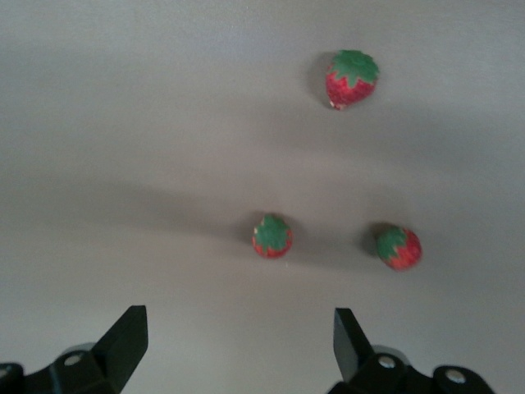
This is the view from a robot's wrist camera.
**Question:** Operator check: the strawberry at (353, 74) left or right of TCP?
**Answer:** right

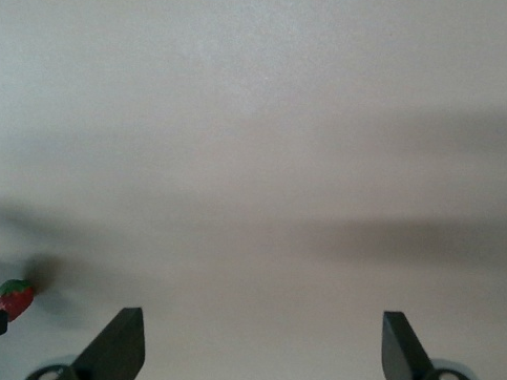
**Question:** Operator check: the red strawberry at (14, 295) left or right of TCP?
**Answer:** left

